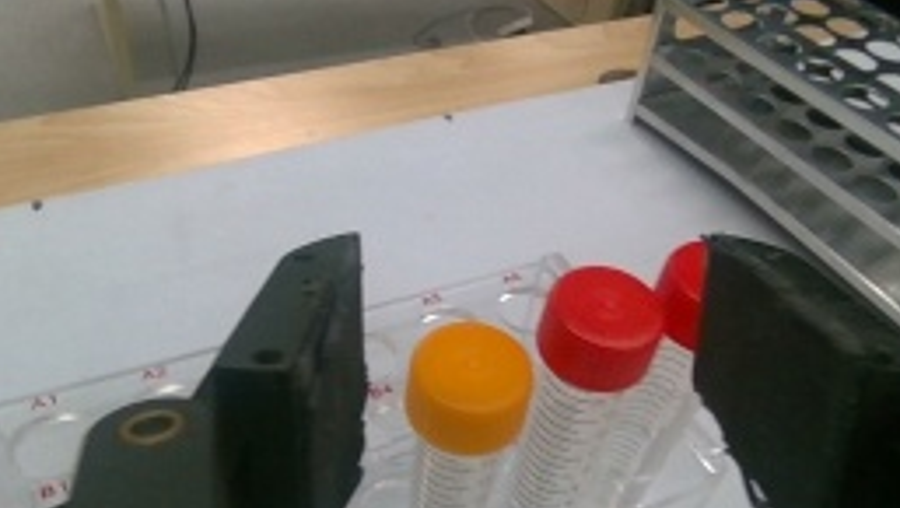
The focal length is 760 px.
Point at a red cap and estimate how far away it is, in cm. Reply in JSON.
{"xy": [600, 313], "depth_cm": 12.8}
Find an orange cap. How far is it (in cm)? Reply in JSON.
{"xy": [467, 394], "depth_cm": 12.0}
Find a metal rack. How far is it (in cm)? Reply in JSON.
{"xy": [828, 106], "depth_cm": 30.9}
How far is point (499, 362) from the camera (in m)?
0.12
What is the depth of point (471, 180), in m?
0.36
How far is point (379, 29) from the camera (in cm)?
194.5
